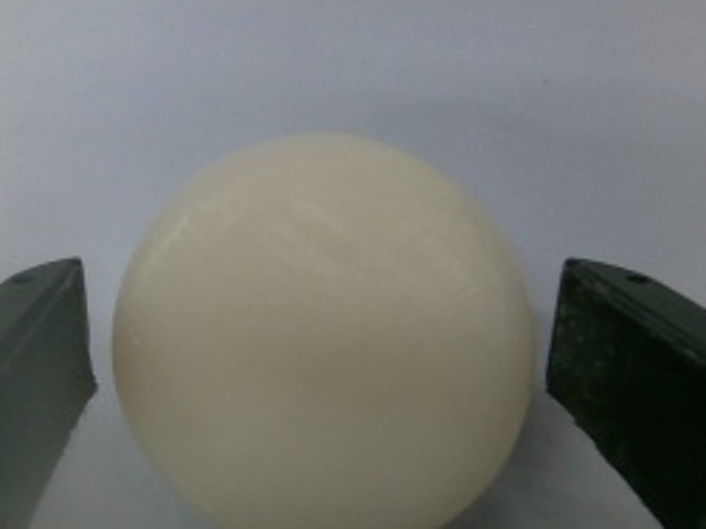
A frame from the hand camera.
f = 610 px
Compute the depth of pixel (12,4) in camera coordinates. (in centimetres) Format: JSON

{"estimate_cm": 13.6}

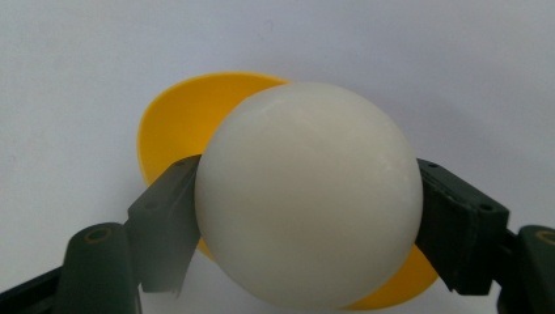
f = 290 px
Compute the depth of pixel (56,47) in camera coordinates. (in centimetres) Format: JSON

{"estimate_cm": 21.2}

